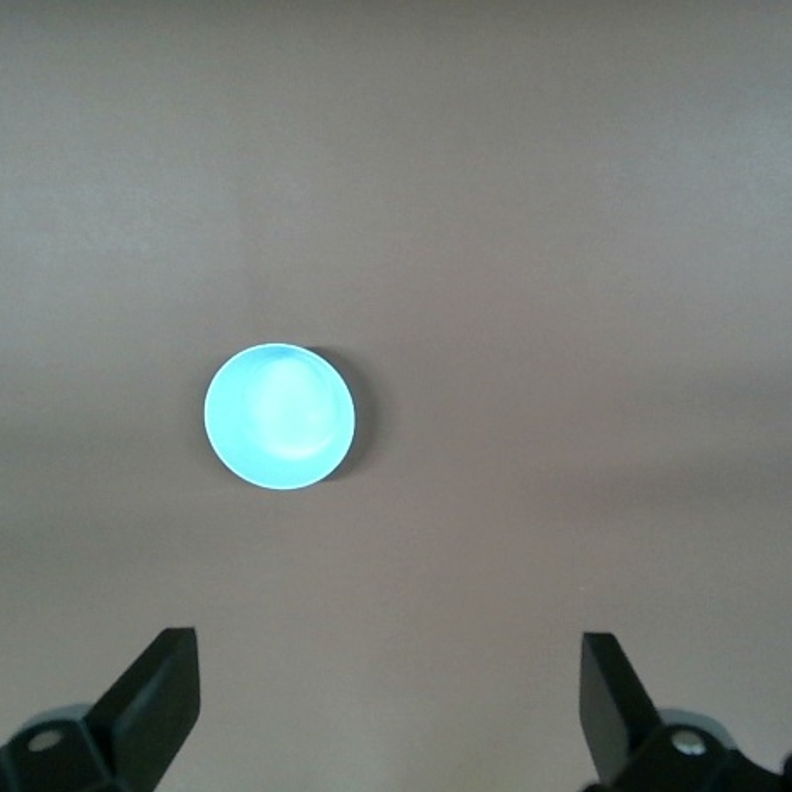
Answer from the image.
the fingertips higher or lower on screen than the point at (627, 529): lower
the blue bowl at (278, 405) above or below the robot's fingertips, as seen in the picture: above
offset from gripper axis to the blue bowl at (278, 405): 4.8 in to the left, 0.6 in up
